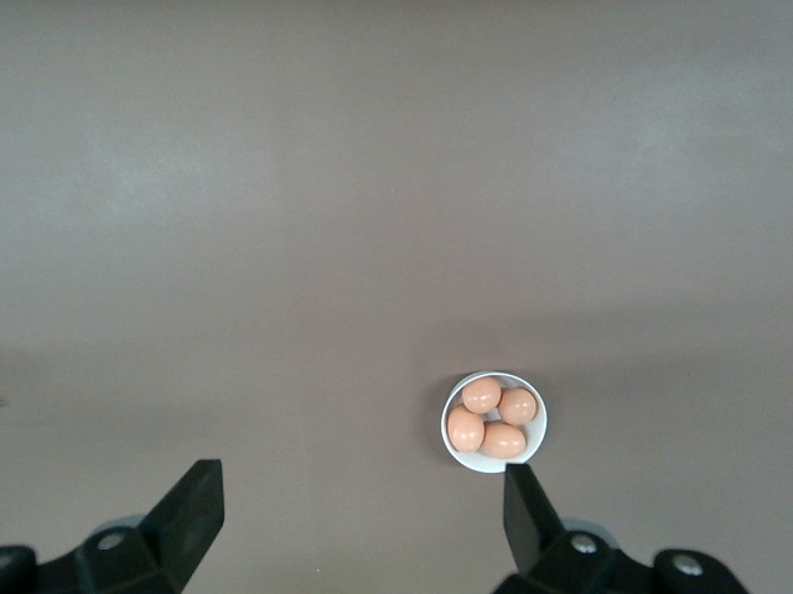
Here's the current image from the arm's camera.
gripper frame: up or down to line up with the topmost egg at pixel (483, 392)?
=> down
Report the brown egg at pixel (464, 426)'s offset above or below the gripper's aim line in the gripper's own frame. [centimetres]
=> down 12.4
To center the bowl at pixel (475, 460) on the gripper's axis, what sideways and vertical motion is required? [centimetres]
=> right 10.0 and down 16.7
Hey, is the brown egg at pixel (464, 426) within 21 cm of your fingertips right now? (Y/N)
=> N
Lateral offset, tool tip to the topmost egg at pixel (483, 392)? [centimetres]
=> right 10.7
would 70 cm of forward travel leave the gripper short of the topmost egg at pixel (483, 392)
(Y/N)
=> N
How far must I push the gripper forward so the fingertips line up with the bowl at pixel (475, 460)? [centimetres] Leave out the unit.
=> 36.0
